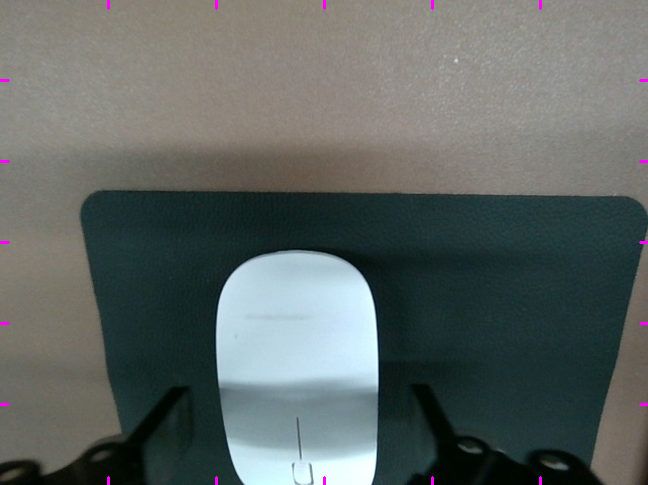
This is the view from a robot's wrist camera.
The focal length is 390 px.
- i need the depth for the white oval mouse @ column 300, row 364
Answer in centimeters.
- 14.8 cm
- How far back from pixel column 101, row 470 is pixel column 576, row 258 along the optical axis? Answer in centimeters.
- 4.1 cm
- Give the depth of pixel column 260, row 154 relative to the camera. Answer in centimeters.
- 13.5 cm
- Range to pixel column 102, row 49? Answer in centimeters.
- 12.7 cm
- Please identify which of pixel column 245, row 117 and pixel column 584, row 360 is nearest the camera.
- pixel column 245, row 117
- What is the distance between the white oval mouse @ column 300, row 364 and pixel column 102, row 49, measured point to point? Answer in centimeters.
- 12.8 cm
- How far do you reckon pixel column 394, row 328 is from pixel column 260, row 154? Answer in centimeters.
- 8.2 cm
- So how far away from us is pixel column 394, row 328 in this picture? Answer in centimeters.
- 15.3 cm
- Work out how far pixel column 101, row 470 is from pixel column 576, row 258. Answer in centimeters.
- 16.2 cm
